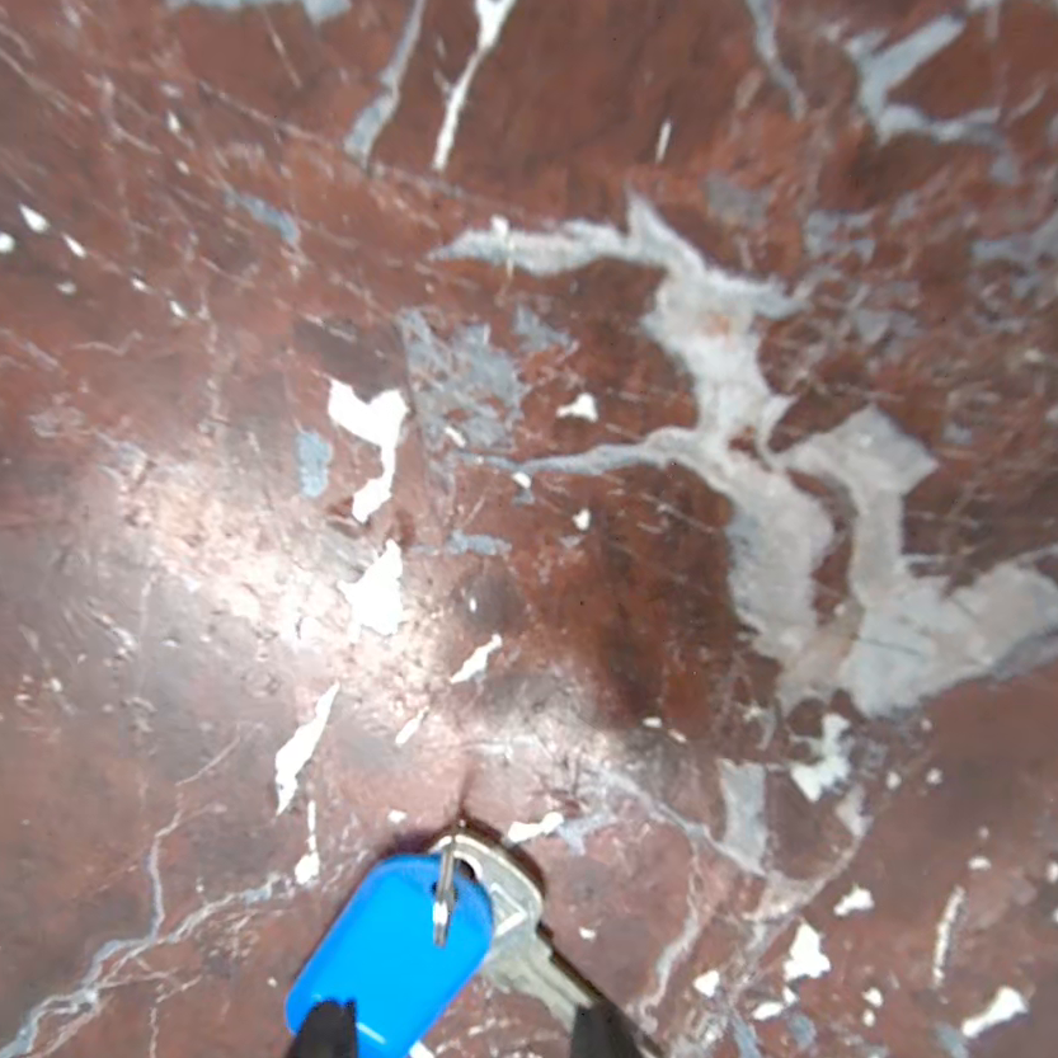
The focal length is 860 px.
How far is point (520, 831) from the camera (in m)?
0.131
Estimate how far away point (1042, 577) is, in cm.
10.7
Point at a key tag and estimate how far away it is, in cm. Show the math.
Location: (377, 965)
Edges: (333, 923), (451, 1002)
Span in pixels = √((451 - 333)² + (1002 - 923)²) = 142 px
True span ≈ 2.2 cm
Depth = focal length × true span / span in pixels = 860 × 2.2 / 142 = 13.3 cm
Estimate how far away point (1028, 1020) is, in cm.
12.7
